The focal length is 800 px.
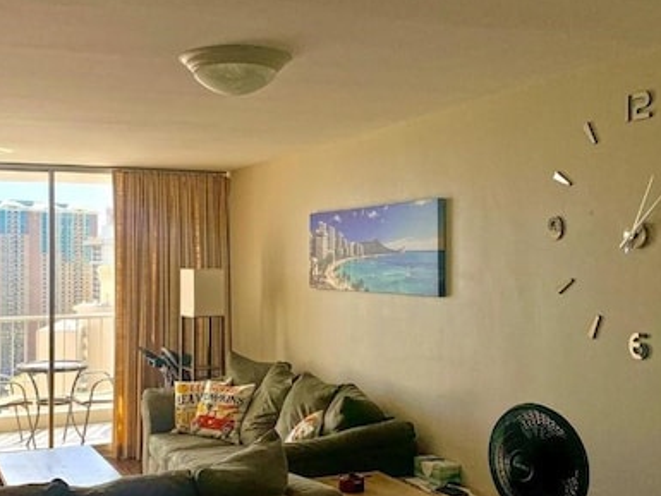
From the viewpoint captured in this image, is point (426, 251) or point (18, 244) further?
point (18, 244)

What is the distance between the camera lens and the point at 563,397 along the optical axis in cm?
324

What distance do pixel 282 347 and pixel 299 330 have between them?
0.33m

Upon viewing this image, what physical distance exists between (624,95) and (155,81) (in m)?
1.77

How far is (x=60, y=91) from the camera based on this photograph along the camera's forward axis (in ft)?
10.9

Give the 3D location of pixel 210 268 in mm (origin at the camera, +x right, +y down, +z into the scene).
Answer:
(-958, 165, 6313)

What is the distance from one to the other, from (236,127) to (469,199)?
53.7 inches

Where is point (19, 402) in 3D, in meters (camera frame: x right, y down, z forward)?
(-2.63, 1.31, 6.57)

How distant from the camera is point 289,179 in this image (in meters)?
5.58

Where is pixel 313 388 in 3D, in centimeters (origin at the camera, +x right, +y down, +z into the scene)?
(-10, 81, 461)

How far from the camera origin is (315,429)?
13.7ft

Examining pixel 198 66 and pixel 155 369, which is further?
pixel 155 369

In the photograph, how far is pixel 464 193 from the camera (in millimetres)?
3831

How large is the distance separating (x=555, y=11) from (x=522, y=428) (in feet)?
4.21

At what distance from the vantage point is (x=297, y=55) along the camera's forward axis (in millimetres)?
2823

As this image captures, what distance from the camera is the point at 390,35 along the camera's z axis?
102 inches

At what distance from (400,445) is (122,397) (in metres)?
2.94

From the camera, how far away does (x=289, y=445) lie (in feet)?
12.4

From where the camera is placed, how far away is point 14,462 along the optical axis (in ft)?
14.9

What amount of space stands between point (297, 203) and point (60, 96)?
2259 mm

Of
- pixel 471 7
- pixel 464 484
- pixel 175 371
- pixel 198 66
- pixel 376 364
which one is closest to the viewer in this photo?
pixel 471 7

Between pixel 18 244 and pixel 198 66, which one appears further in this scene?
pixel 18 244

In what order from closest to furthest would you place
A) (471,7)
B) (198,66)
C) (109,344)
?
1. (471,7)
2. (198,66)
3. (109,344)
